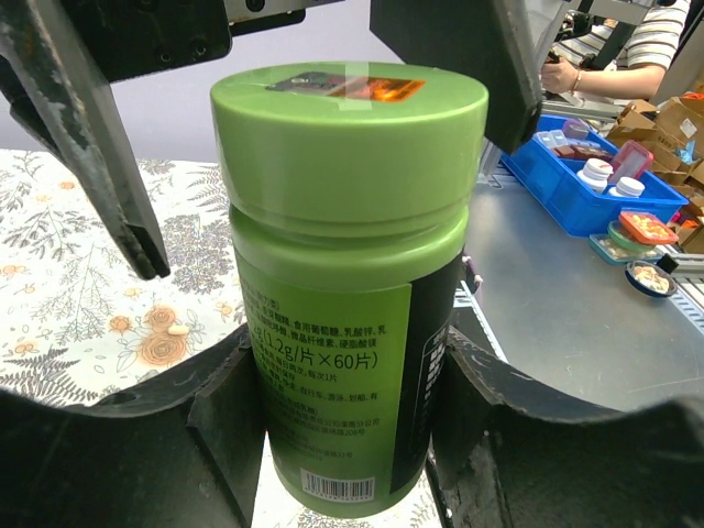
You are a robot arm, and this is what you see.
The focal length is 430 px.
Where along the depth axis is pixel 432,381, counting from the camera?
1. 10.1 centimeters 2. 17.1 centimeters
1
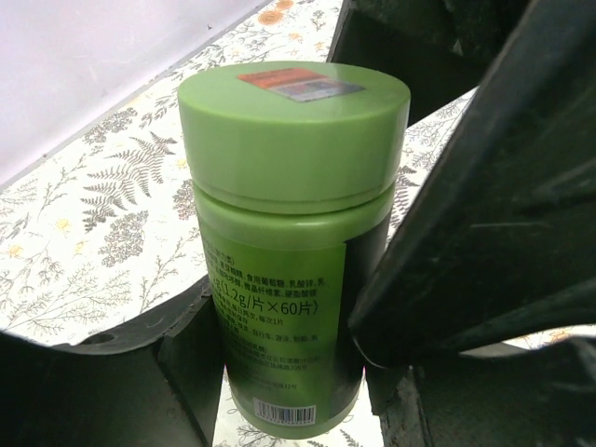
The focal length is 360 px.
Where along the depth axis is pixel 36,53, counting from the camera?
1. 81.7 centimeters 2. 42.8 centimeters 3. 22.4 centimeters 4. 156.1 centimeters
2
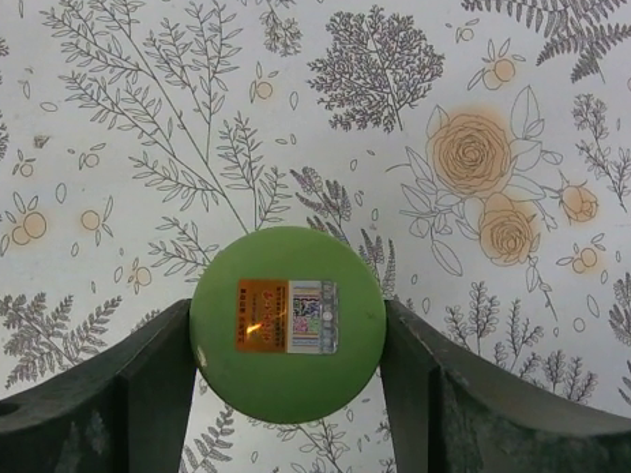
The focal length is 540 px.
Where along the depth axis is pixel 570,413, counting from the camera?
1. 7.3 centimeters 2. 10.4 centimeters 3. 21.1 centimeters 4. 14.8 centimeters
1
